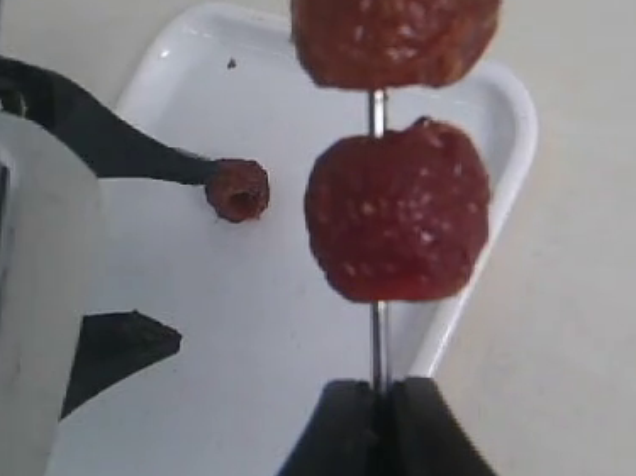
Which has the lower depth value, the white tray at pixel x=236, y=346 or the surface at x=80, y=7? white tray at pixel x=236, y=346
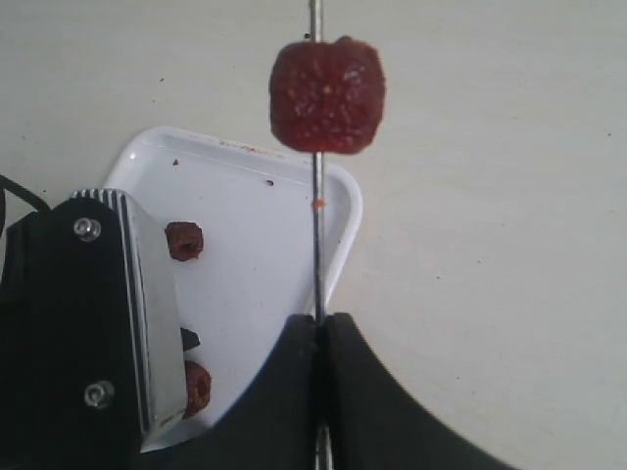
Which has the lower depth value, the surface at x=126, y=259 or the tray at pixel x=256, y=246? surface at x=126, y=259
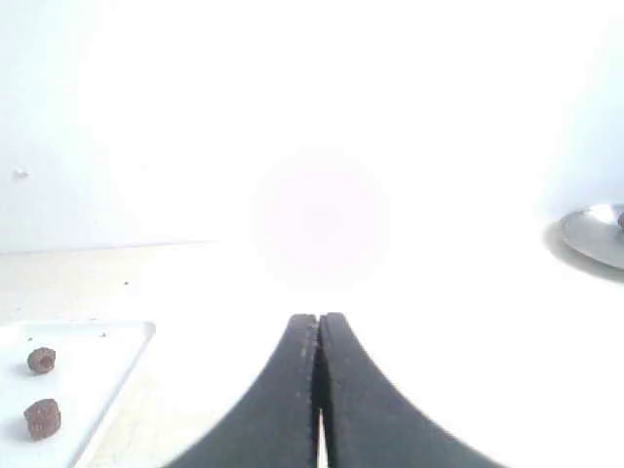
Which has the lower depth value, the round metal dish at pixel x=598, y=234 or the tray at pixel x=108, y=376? tray
